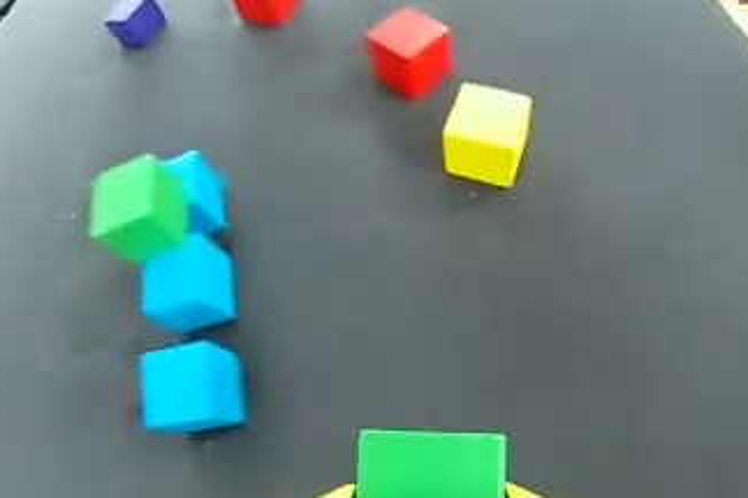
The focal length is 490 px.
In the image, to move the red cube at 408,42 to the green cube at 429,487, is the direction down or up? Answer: Down
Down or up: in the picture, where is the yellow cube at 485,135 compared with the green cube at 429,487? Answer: Up
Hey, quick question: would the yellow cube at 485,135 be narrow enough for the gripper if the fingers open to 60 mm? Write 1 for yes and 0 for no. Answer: 1
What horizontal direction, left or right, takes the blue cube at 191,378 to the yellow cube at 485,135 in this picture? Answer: Right
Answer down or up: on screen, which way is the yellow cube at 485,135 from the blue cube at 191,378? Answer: Up
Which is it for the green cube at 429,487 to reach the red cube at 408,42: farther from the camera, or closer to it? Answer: Farther
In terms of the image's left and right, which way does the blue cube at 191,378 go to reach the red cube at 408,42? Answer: Right
